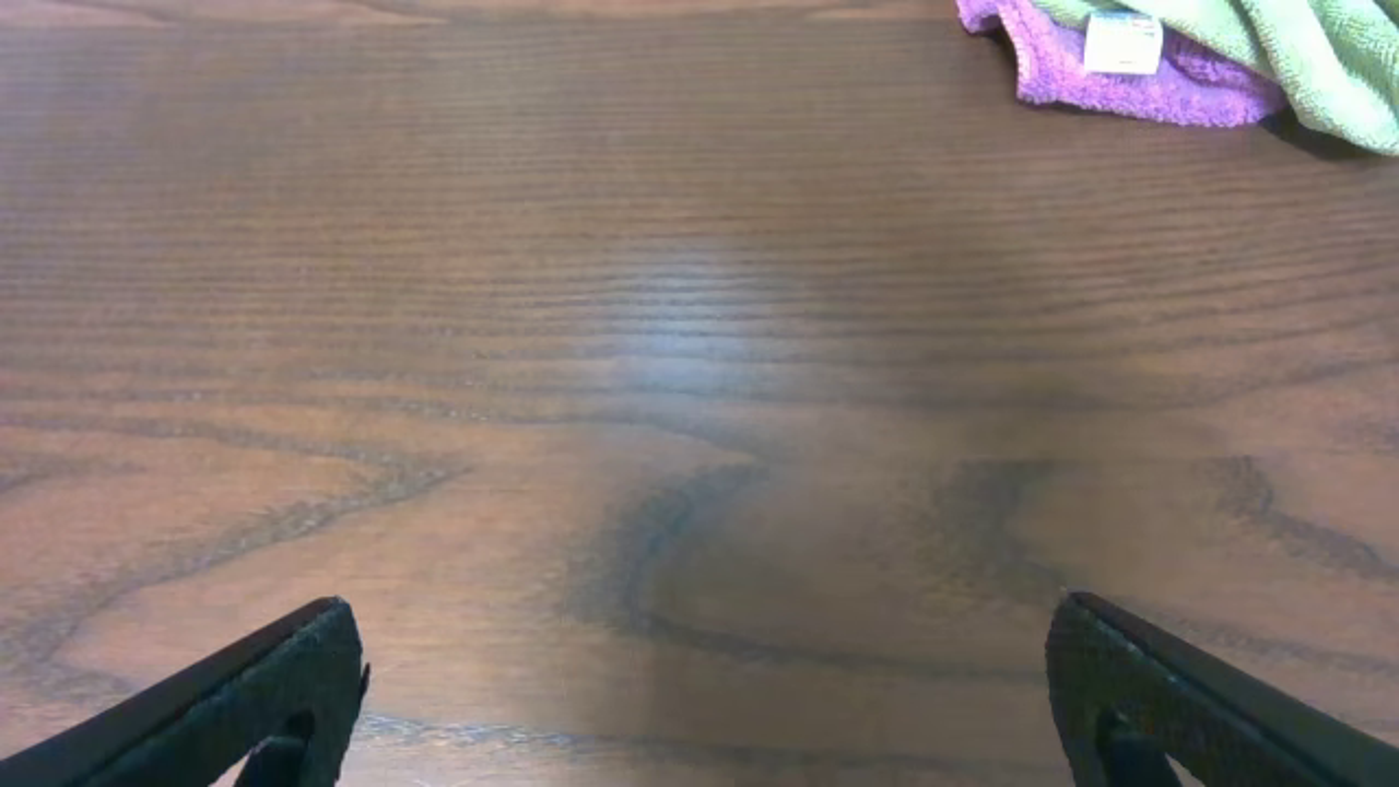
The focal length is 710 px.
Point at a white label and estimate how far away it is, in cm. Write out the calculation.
Location: (1124, 31)
Opposite edges: (1087, 42), (1161, 42)
Size in pixels = 1161 - 1087 = 74 px
Real size: about 2.2 cm
Distance from the camera = focal length * real size / size in pixels = 710 * 2.2 / 74 = 21.1 cm
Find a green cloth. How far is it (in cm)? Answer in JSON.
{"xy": [1319, 44], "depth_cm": 21.1}
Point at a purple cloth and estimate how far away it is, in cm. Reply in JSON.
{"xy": [1203, 90], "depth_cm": 23.7}
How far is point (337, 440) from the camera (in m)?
0.20
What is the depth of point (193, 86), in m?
0.25
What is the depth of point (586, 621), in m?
0.17
